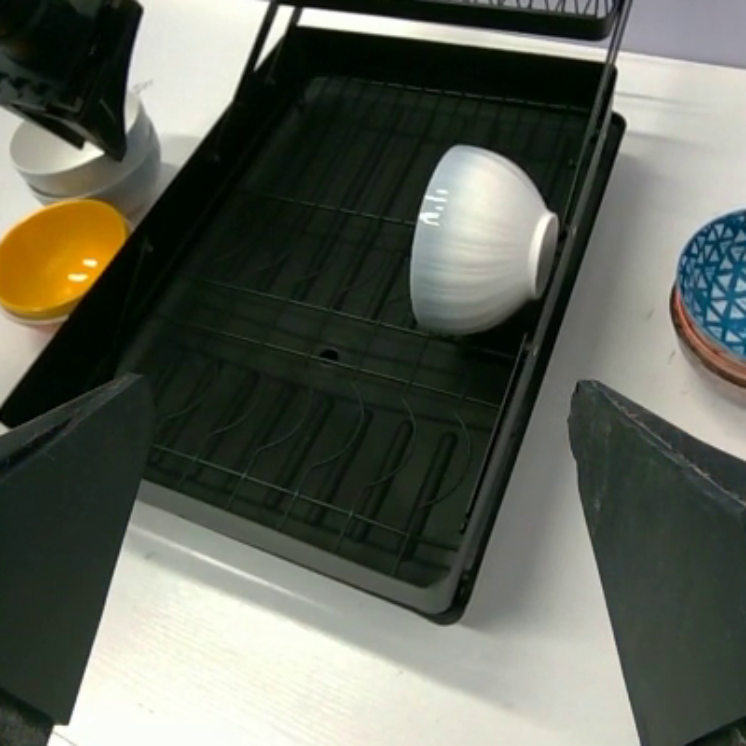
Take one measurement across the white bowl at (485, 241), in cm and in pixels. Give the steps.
Physical span ~ 10.6 cm
Edge pixels: (470, 332), (499, 155)
Span in the image = sqrt((499 - 470)**2 + (332 - 155)**2) = 179 px
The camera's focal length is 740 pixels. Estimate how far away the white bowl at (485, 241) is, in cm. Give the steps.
Depth = focal length * physical span / span in the image = 740 * 10.6 / 179 = 43.8 cm
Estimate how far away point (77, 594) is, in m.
0.115
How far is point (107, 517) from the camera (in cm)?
12.7
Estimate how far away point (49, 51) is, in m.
0.470
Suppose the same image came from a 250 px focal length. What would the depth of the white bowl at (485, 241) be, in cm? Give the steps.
Depth = focal length * physical span / span in the image = 250 * 10.6 / 179 = 14.8 cm
